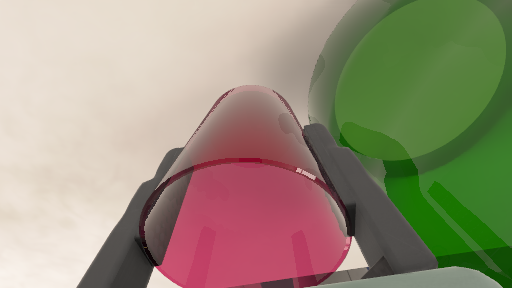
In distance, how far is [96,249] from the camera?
0.250 metres

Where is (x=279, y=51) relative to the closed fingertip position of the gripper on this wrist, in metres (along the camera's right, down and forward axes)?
(0.022, -0.064, 0.027)

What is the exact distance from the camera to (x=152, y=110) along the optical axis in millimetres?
178

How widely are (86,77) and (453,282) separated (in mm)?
209

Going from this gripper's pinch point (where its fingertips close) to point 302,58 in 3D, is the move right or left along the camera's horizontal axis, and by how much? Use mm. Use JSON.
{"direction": "right", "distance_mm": 38}

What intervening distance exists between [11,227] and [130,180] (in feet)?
0.457

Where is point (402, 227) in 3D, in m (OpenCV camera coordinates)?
(0.038, 0.022, 0.061)

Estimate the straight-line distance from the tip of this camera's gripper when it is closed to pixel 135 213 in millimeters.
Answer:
68

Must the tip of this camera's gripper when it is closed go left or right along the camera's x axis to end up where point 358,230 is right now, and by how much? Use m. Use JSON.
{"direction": "right", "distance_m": 0.038}

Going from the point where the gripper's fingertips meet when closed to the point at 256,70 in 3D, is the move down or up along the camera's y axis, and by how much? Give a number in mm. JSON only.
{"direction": "up", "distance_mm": 52}

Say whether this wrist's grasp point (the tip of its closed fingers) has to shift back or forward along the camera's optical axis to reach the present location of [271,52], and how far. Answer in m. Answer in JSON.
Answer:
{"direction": "forward", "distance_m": 0.027}

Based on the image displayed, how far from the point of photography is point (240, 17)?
151mm

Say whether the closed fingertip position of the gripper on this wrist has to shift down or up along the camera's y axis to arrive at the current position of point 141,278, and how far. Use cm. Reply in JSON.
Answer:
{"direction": "down", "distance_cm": 4.4}

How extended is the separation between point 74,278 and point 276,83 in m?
0.319

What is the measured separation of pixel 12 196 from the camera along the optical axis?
0.212 meters

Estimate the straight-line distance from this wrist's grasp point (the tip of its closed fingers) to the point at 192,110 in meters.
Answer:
0.067

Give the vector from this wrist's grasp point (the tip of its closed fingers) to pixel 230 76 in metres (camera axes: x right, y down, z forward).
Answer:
(-0.013, -0.048, 0.034)

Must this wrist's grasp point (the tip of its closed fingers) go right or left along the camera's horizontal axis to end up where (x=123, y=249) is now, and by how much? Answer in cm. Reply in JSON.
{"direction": "left", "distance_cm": 3.5}

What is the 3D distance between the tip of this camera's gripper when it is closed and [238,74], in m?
0.060

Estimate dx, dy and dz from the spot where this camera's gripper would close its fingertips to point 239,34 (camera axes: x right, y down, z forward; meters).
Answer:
(-0.005, -0.073, 0.021)
